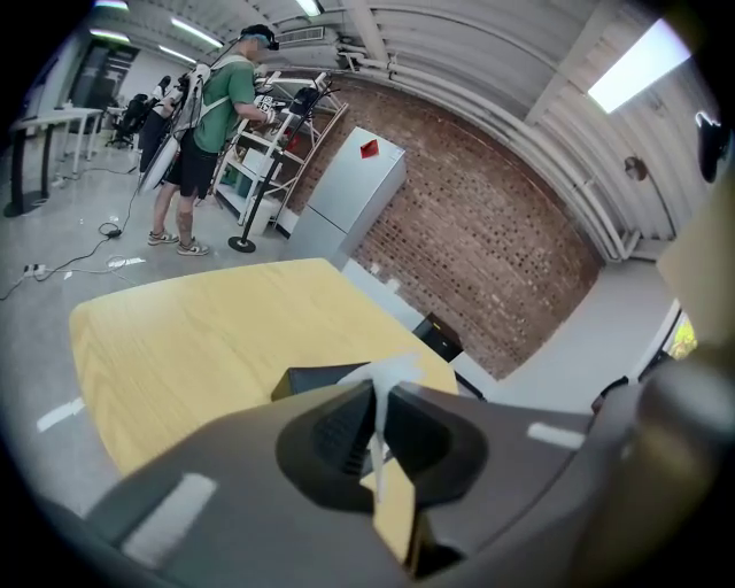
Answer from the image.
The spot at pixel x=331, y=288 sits 45 cm from the camera.
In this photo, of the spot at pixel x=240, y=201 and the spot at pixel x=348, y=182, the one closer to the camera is the spot at pixel x=348, y=182.
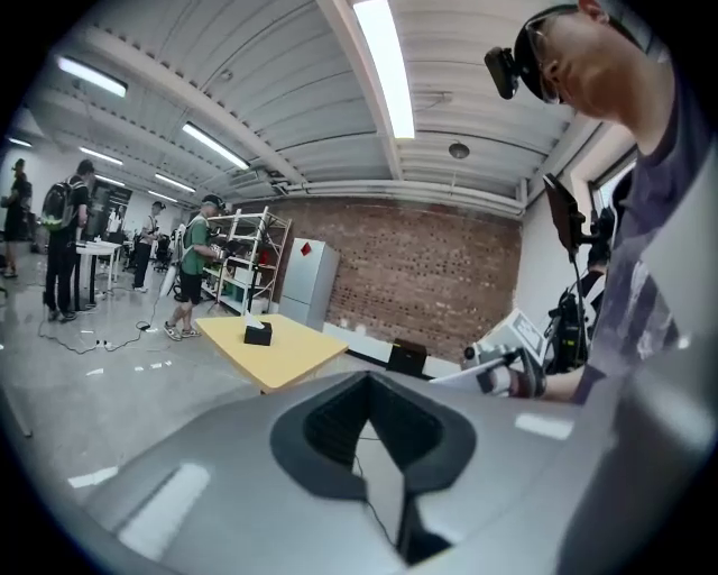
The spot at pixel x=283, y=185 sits 270 cm from the camera.
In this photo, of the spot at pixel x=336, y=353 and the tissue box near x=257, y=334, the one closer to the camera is the tissue box near x=257, y=334.
